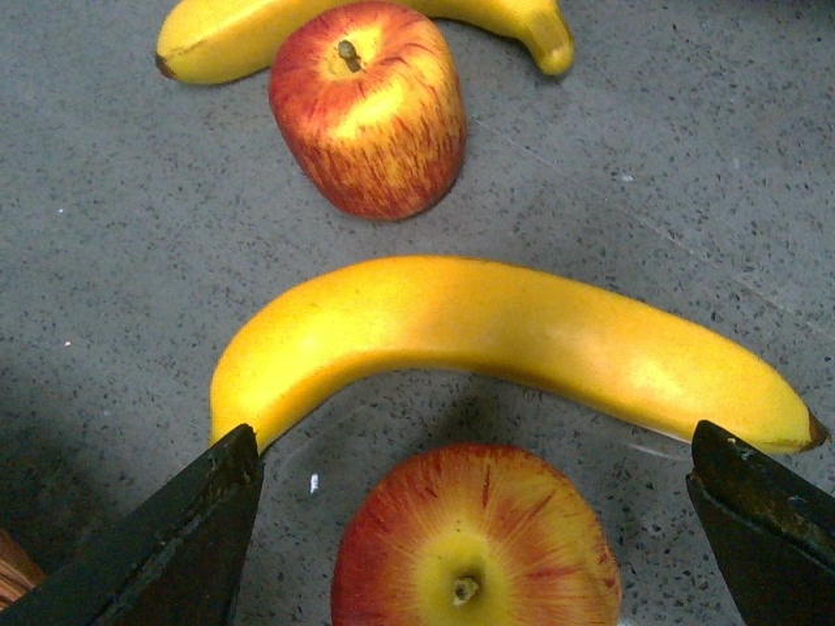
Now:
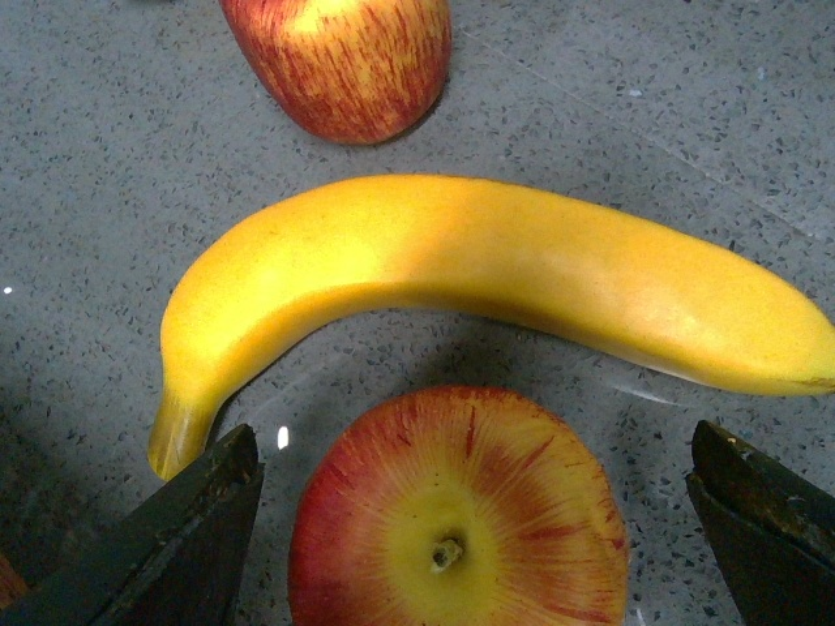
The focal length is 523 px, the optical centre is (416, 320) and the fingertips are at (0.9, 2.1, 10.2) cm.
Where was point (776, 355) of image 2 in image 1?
[748, 419]
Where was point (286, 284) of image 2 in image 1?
[324, 350]
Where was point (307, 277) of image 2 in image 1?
[342, 343]
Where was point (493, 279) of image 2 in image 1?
[504, 349]
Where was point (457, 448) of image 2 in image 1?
[475, 500]
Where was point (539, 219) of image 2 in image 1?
[543, 299]
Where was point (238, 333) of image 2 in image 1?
[280, 391]
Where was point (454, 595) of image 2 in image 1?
[472, 623]
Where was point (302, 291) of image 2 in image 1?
[337, 355]
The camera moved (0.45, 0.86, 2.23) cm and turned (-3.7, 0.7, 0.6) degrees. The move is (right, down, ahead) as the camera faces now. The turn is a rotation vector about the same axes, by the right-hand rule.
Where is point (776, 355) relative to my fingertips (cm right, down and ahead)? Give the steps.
In image 1: (748, 419)
Lens distortion: small
Without the rotation = (748, 419) rotated by (3.7, -0.7, -0.6) degrees = (737, 380)
Parallax in x = 737 - 776 = -39 px
Pixels from centre = 737 - 416 = 321 px
Depth = (focal length * move right - pixels from centre * move ahead) / parallax = (523 * 0.45 - 321 * 2.23) / (-39) = (235.35 - 715.83) / (-39) = -480.48 / (-39) = 12.3 cm
Right of the camera = (x - centre x) * depth / focal length = (776 - 416) * 12.3 / 523 = 8.5 cm
Down from the camera = (y - centre y) * depth / focal length = (355 - 320) * 12.3 / 523 = 0.8 cm
Offset = (right, down, depth) - fingertips = (8.5, 0.8, 12.3) - (0.9, 2.1, 10.2) = (7.6, -1.3, 2.1) cm
Between the fingers? no
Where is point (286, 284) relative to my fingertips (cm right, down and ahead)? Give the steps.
In image 1: (324, 350)
Lens distortion: small
Without the rotation = (324, 350) rotated by (3.7, -0.7, -0.6) degrees = (318, 317)
Parallax in y = 317 - 284 = 33 px
Pixels from centre = 317 - 320 = -3 px
Depth = (focal length * move down - pixels from centre * move ahead) / parallax = (523 * 0.86 - (-3) * 2.23) / 33 = (449.78 - (-6.69)) / 33 = 456.47 / 33 = 13.8 cm
Right of the camera = (x - centre x) * depth / focal length = (286 - 416) * 13.8 / 523 = -3.4 cm
Down from the camera = (y - centre y) * depth / focal length = (284 - 320) * 13.8 / 523 = -0.9 cm
Offset = (right, down, depth) - fingertips = (-3.4, -0.9, 13.8) - (0.9, 2.1, 10.2) = (-4.3, -3.0, 3.6) cm
Between the fingers? no
